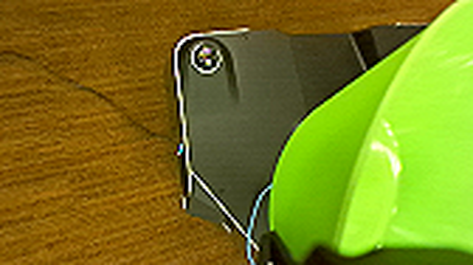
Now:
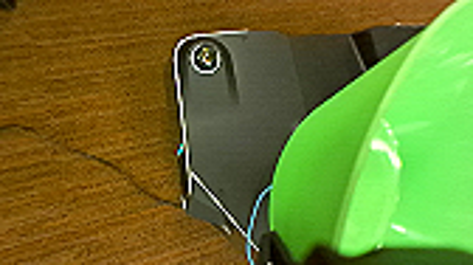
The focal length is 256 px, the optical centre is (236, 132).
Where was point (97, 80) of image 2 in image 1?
[91, 15]
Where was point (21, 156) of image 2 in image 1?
[15, 84]
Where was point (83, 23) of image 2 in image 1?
out of view
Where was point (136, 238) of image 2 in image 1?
[129, 168]
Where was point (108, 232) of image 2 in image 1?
[101, 162]
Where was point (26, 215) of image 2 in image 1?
[20, 141]
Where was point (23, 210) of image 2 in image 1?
[17, 136]
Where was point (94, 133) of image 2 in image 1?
[87, 66]
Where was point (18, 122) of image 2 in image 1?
[13, 51]
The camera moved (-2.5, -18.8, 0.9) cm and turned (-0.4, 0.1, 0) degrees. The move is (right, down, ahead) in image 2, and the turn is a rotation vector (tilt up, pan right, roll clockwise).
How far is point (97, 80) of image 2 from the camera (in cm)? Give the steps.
Match in image 1: (91, 15)
Lens distortion: small
With the camera's turn undone = (91, 15) rotated by (0.4, -0.1, 0) degrees = (90, 13)
Shift in y = 13 - 80 = -67 px
Pixels from centre = 13 - 132 = -119 px
Depth = (focal length × move down - pixels from centre × move ahead) / shift = (256 × (-18.8) - (-119) × 0.9) / (-67) = (-4812.8 - (-107.1)) / (-67) = -4705.7 / (-67) = 70.2 cm
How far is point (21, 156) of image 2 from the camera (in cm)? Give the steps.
Match in image 1: (15, 84)
Lens distortion: small
With the camera's turn undone = (15, 84) rotated by (0.4, -0.1, 0) degrees = (14, 82)
Shift in y = 82 - 156 = -74 px
Pixels from centre = 82 - 132 = -50 px
Depth = (focal length × move down - pixels from centre × move ahead) / shift = (256 × (-18.8) - (-50) × 0.9) / (-74) = (-4812.8 - (-45)) / (-74) = -4767.8 / (-74) = 64.4 cm
